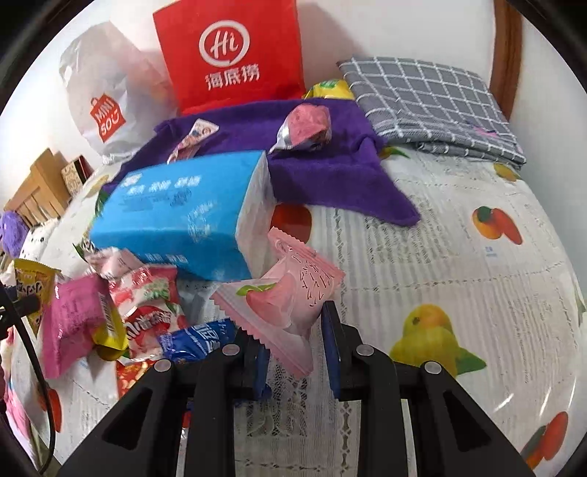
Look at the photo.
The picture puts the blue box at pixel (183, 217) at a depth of 0.123 meters.
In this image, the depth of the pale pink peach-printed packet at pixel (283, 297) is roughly 0.099 meters.
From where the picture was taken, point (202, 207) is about 0.125 meters away.
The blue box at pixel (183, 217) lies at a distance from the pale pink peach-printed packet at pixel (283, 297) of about 0.078 meters.
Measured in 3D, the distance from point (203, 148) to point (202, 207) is 0.220 meters.
